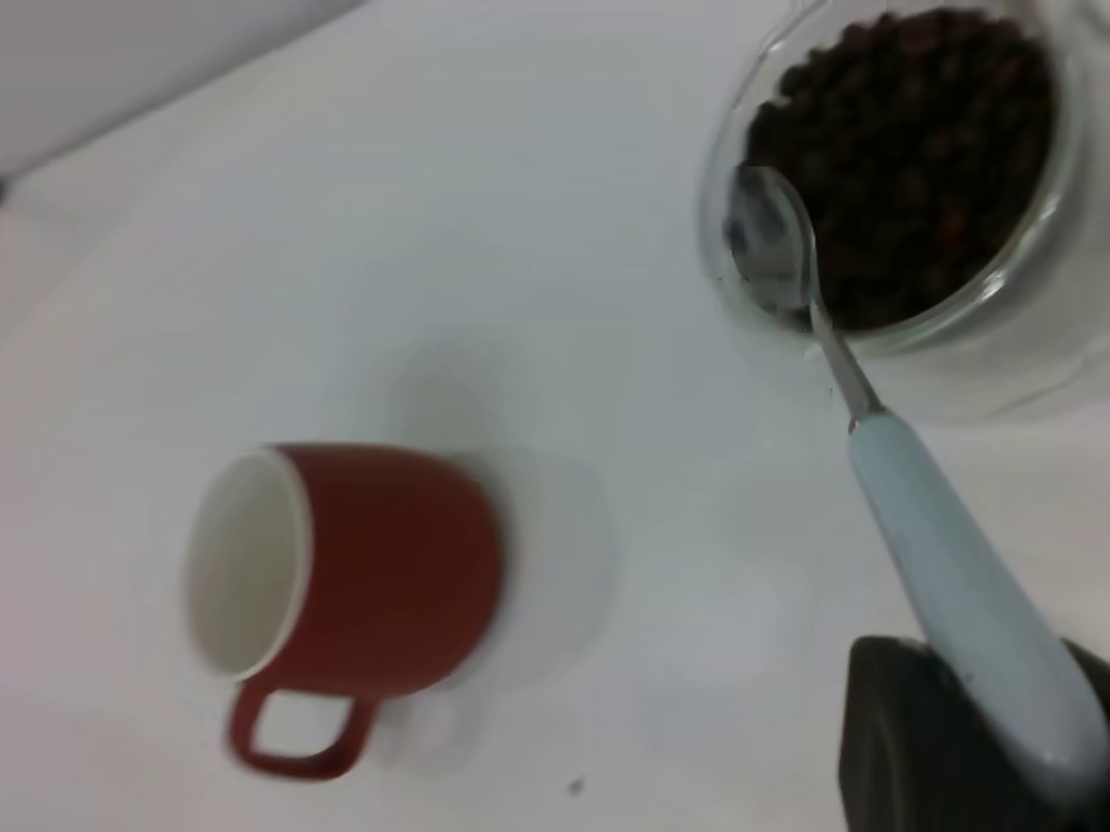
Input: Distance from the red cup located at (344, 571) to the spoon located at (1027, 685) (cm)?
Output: 26.0
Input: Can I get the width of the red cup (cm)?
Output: 10.7
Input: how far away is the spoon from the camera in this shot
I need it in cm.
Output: 10.3
